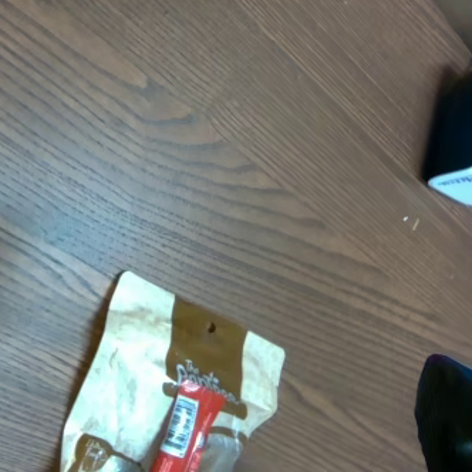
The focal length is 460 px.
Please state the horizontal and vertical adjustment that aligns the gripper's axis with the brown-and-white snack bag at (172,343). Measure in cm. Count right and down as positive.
0.2, 12.7
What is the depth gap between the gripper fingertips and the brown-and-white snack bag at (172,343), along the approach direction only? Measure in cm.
15.6
